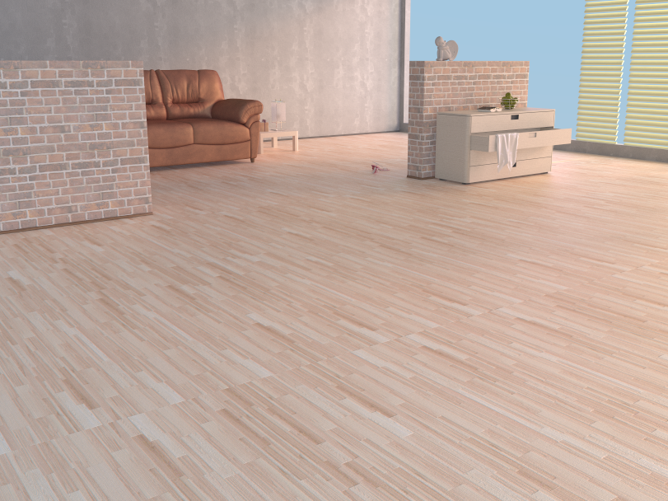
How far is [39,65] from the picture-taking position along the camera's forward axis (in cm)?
454

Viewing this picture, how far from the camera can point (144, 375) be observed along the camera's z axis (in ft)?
8.37

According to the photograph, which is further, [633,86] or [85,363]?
[633,86]

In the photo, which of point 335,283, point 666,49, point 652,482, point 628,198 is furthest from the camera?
point 666,49

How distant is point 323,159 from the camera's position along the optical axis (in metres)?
8.01

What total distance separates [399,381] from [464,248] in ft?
6.13

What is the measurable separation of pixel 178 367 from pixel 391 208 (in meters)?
3.02

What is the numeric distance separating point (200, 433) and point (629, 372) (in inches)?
58.0

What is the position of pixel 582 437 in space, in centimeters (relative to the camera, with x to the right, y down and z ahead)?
(72, 54, 211)

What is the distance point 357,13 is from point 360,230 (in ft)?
21.1

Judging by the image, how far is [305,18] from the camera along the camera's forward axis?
976cm

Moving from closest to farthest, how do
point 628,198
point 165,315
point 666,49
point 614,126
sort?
point 165,315
point 628,198
point 666,49
point 614,126

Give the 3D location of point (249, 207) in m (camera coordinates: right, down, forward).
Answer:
(-0.62, -0.32, 5.43)

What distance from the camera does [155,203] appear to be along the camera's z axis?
18.3 feet

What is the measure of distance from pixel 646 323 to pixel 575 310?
0.29m

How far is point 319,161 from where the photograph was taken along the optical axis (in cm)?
789

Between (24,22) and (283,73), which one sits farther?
(283,73)

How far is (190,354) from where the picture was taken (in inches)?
107

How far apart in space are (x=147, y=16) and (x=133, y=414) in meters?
7.21

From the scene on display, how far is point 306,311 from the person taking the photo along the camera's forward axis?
317 cm

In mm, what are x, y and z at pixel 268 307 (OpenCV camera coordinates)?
(-289, 251, 3229)

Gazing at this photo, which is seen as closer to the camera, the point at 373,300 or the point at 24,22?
the point at 373,300

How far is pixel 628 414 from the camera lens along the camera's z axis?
7.34 ft
